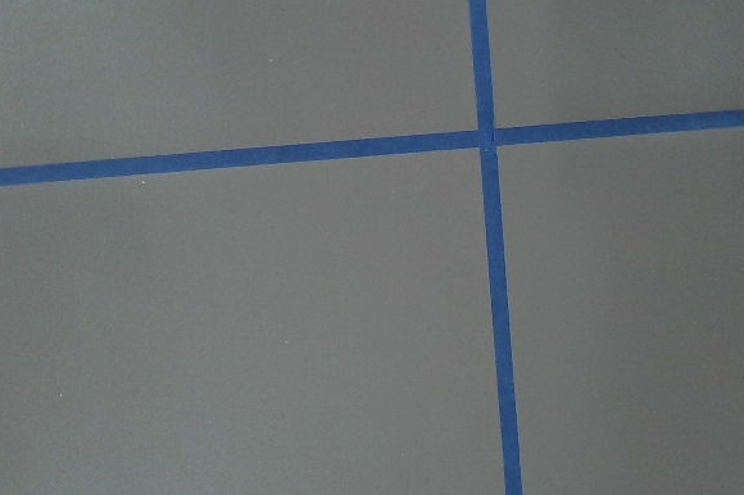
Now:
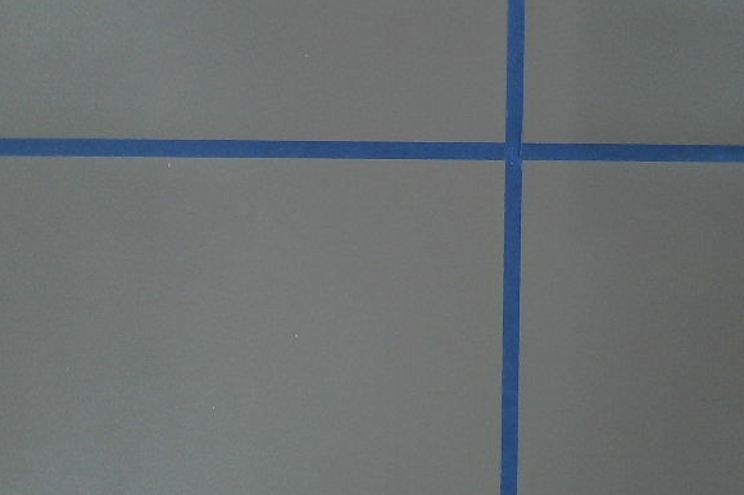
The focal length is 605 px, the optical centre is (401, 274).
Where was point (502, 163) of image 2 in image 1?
[476, 151]
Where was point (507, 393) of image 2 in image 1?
[502, 380]
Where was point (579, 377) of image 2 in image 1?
[573, 359]
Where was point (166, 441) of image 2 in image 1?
[165, 459]
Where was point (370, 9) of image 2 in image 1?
[330, 8]
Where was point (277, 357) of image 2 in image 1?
[269, 365]
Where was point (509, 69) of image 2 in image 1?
[476, 56]
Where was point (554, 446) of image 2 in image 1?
[554, 430]
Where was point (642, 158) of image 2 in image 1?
[616, 133]
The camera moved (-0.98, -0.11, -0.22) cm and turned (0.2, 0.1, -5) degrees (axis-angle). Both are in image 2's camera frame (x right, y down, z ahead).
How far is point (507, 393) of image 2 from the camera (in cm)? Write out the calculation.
Same point in image 1: (502, 380)
Lens distortion: small
Without the rotation = (502, 380) rotated by (-0.2, -0.1, 5) degrees = (491, 391)
Shift in x = 491 − 507 = -16 px
Pixels from centre = 491 − 401 = 90 px
Depth = (focal length × move right − pixels from centre × move ahead) ÷ shift = (605 × (-0.98) − 90 × (-0.22)) ÷ (-16) = (-592.9 − (-19.8)) ÷ (-16) = -573.1 ÷ (-16) = 35.8 cm
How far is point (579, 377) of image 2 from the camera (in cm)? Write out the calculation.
Same point in image 1: (573, 359)
Lens distortion: small
Without the rotation = (573, 359) rotated by (-0.2, -0.1, 5) degrees = (564, 376)
Shift in x = 564 − 579 = -15 px
Pixels from centre = 564 − 401 = 163 px
Depth = (focal length × move right − pixels from centre × move ahead) ÷ shift = (605 × (-0.98) − 163 × (-0.22)) ÷ (-15) = (-592.9 − (-35.86)) ÷ (-15) = -557.04 ÷ (-15) = 37.1 cm
